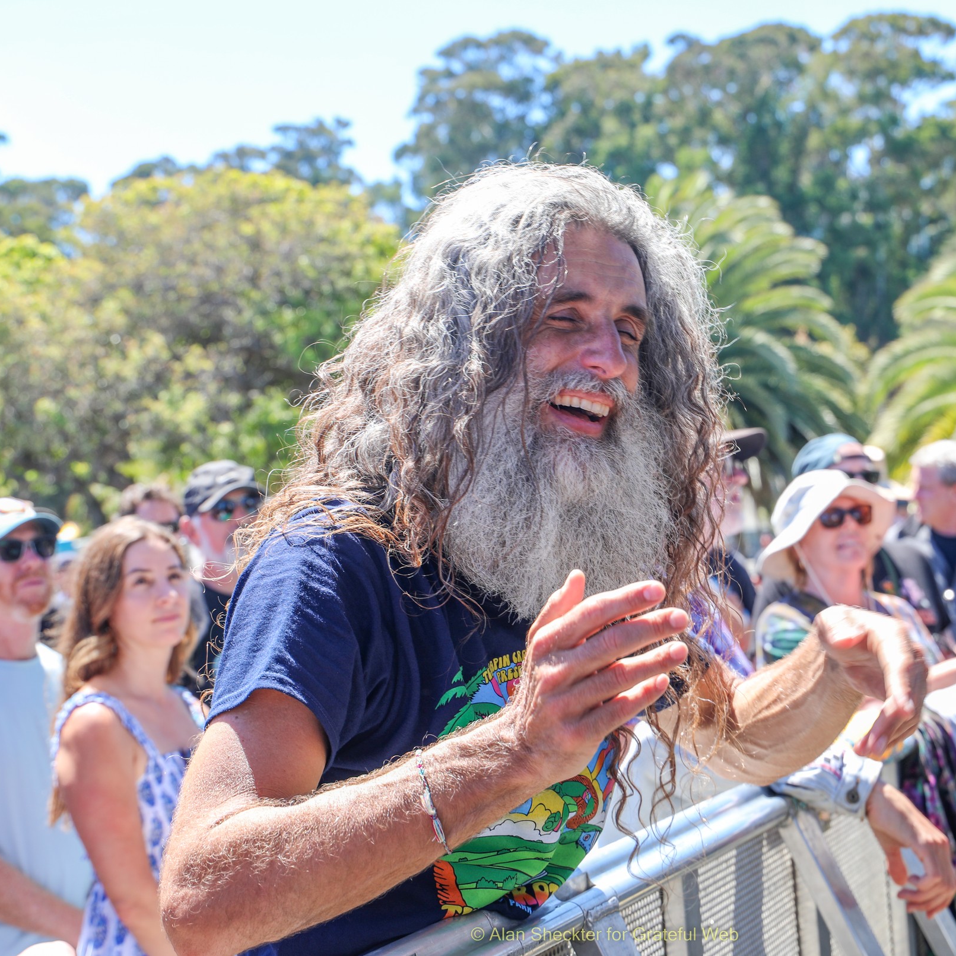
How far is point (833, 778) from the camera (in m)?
2.205
